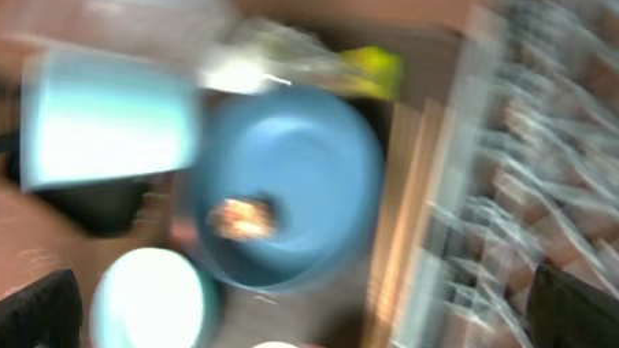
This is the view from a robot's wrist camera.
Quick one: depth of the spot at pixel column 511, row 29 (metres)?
0.403

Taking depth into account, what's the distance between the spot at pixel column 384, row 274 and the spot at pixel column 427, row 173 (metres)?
0.101

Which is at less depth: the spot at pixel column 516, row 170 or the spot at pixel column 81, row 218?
spot at pixel column 516, row 170

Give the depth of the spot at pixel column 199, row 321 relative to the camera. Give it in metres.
0.440

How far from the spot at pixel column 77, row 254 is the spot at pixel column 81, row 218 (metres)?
0.044

